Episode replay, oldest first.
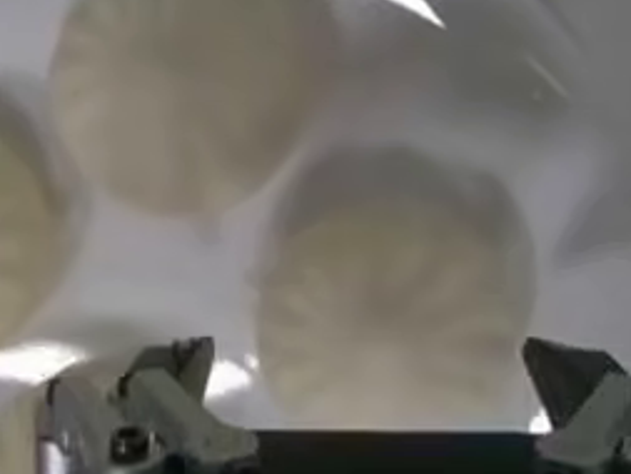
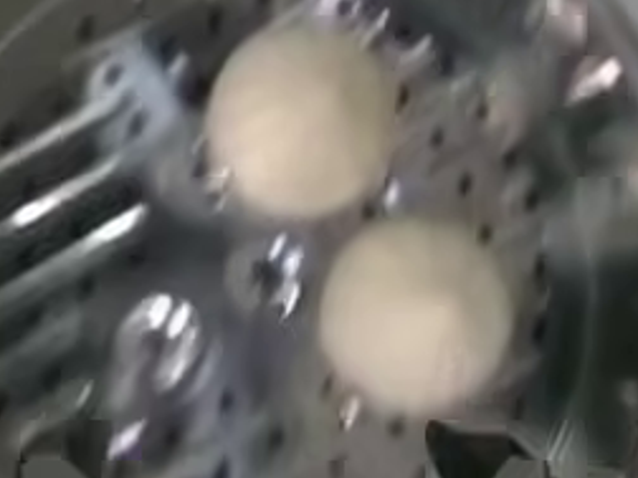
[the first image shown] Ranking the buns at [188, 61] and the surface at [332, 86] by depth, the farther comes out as the surface at [332, 86].
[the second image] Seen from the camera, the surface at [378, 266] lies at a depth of 31.6 cm.
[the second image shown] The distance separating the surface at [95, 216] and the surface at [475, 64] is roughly 17.4 cm.
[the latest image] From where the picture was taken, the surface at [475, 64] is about 37.0 cm away.
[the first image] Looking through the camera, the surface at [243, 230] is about 26.8 cm away.
